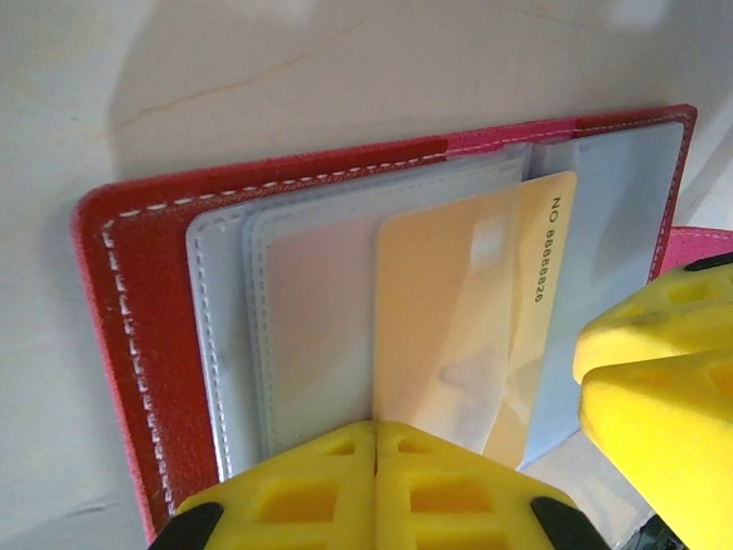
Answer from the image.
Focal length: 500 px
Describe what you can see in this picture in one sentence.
A red card holder with white stitching lies on a pale surface, with a yellowish card tucked into one of its see-through sleeves and yellow gripper fingers in the foreground.
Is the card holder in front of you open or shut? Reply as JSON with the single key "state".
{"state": "open"}
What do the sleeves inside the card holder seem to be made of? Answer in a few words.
Clear, flexible plastic
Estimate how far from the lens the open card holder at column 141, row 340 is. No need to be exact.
6 centimeters
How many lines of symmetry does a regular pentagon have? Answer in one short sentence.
A regular pentagon has five lines of symmetry.
